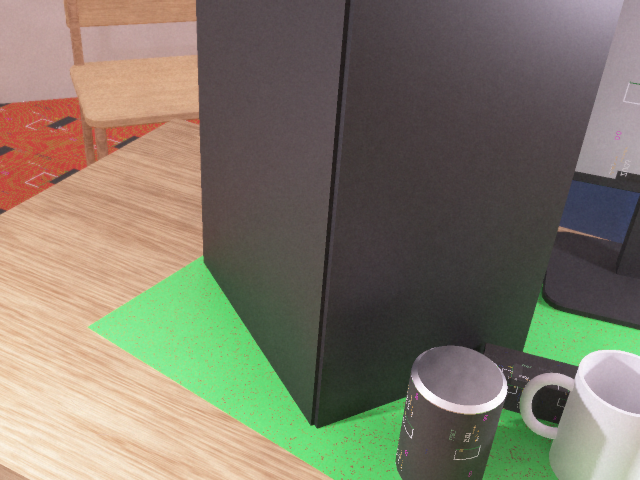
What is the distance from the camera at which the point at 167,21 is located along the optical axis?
6.940 ft

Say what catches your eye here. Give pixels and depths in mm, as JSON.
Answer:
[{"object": "can", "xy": [450, 415], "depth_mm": 530}]

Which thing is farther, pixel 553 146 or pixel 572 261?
pixel 572 261

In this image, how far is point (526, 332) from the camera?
72.6cm

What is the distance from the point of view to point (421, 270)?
599 millimetres

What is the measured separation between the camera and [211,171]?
0.750 metres

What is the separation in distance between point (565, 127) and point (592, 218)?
2.113ft

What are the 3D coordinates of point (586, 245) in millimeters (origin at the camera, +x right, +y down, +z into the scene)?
(339, 7, 916)

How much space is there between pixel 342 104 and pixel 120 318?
1.291 feet

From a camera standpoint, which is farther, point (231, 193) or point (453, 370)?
point (231, 193)

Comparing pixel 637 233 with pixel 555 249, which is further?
pixel 555 249

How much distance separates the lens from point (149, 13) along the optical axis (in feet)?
6.835

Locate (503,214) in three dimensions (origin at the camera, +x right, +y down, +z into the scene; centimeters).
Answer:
(15.6, -2.2, 61.2)

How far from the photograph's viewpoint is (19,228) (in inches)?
34.87

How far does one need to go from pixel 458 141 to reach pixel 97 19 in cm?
175.3

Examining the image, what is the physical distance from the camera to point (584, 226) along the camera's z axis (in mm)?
1197

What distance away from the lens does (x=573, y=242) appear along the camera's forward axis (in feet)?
3.019

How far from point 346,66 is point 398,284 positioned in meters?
0.203
